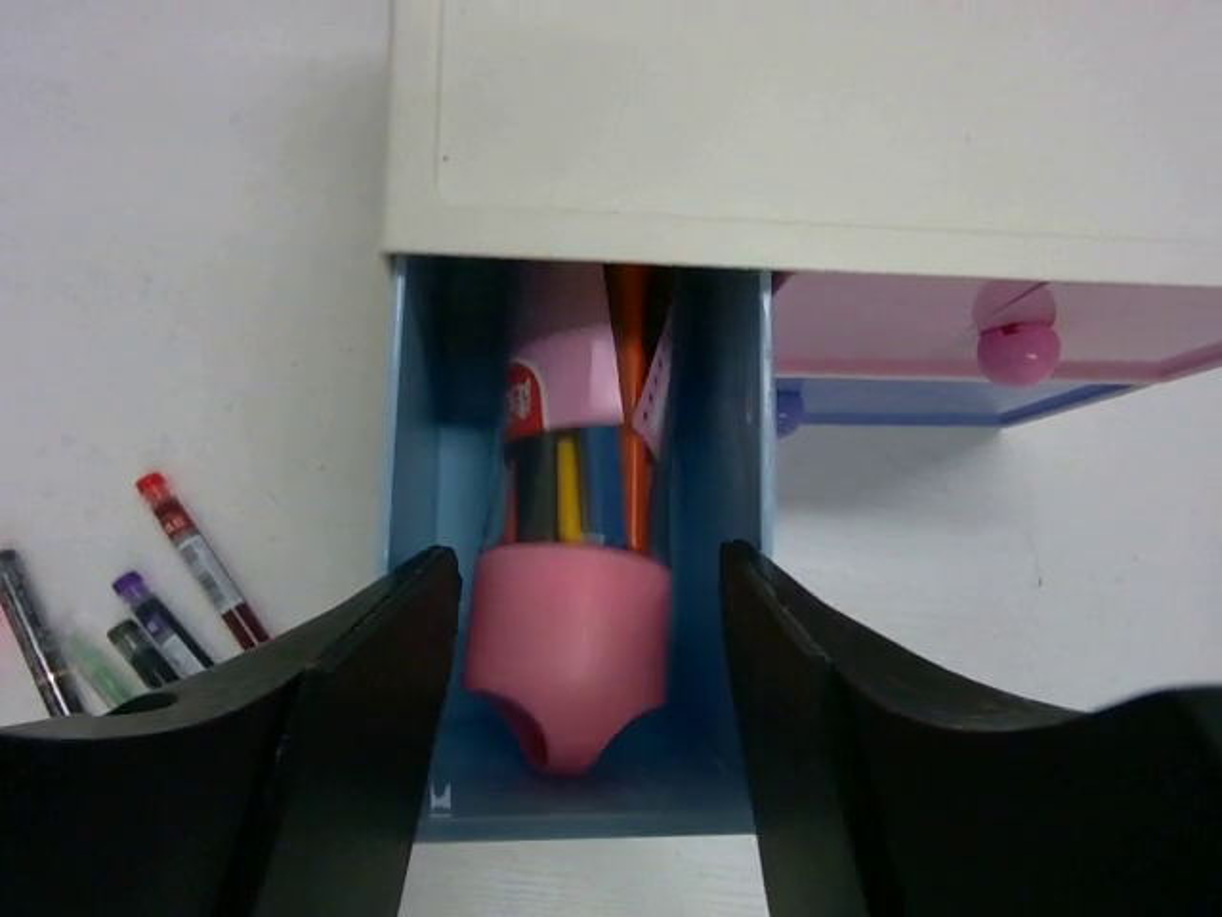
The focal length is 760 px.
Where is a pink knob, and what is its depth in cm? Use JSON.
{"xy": [1016, 354], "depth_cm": 19.1}
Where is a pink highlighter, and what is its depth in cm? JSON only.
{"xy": [569, 610], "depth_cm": 15.6}
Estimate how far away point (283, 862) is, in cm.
7.2
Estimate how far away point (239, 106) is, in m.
0.302
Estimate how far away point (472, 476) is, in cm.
20.2
